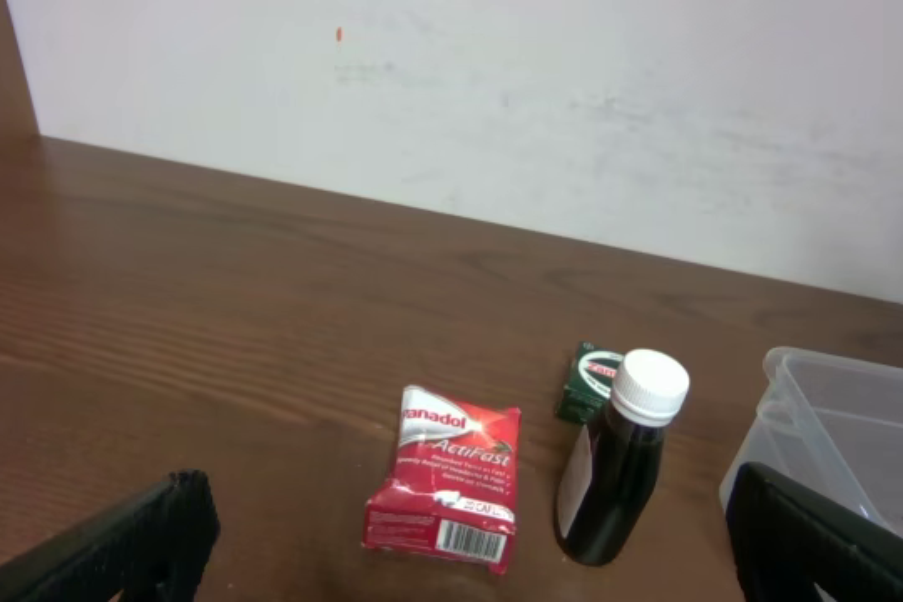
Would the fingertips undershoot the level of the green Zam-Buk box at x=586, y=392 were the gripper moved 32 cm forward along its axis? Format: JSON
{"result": false}
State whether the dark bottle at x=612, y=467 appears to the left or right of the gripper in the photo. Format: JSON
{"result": "right"}
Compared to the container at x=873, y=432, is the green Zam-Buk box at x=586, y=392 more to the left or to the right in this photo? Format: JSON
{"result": "left"}
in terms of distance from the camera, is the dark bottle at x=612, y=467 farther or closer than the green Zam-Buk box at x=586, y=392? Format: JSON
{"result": "closer"}
